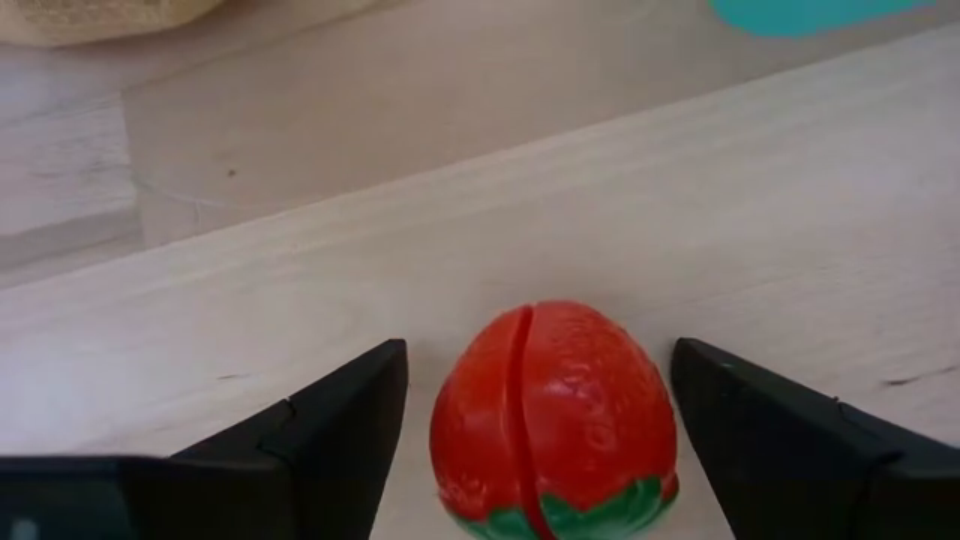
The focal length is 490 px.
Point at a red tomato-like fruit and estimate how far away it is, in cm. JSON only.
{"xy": [555, 428], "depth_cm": 7.5}
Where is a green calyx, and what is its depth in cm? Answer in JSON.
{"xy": [621, 516], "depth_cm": 7.5}
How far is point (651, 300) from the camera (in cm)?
11.7
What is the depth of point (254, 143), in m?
0.129
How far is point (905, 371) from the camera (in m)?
0.110
